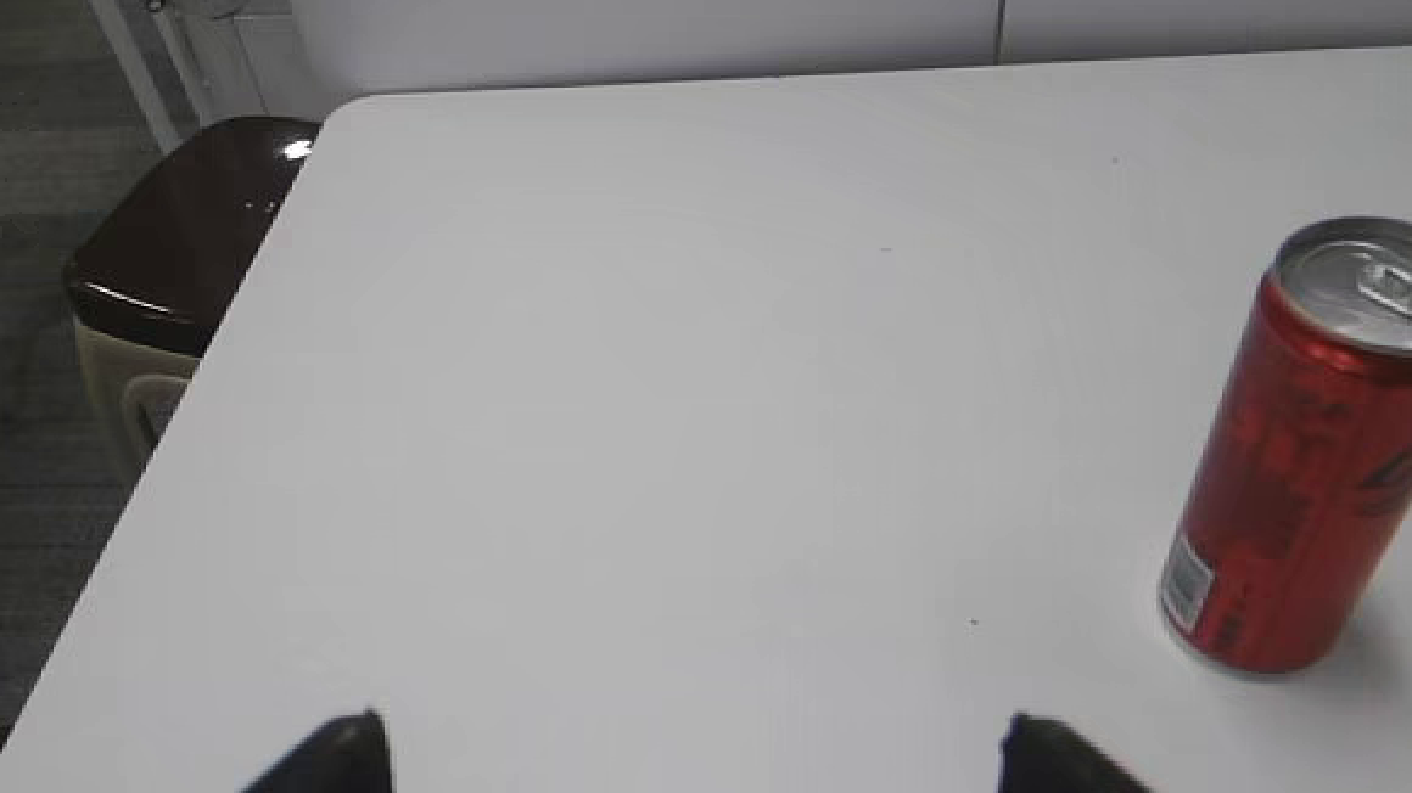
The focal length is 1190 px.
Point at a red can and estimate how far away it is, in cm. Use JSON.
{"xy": [1301, 485], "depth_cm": 32.5}
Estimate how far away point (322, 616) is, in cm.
42.4
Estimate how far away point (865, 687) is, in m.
0.389
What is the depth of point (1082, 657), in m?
0.391
